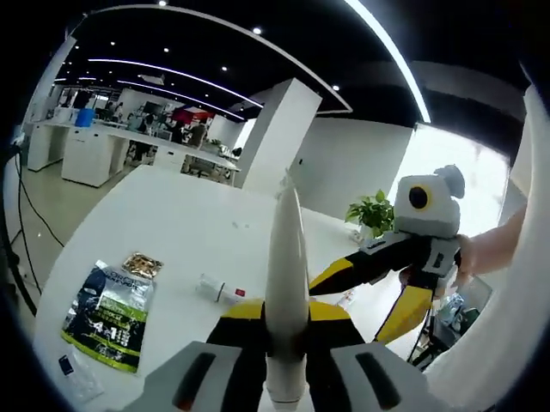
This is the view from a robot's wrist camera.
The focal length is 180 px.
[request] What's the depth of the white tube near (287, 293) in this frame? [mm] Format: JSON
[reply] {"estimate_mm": 82}
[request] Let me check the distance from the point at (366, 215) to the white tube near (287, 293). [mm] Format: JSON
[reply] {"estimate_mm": 1135}
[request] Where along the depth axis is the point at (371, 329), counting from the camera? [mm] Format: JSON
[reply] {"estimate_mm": 314}
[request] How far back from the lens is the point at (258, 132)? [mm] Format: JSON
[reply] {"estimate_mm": 2767}
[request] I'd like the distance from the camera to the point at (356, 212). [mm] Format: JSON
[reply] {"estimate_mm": 1163}
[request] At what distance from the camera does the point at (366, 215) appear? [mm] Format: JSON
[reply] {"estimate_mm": 1084}
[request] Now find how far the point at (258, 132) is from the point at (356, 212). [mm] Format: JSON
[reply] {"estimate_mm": 2300}
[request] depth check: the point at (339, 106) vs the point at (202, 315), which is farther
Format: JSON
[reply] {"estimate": "point at (339, 106)"}
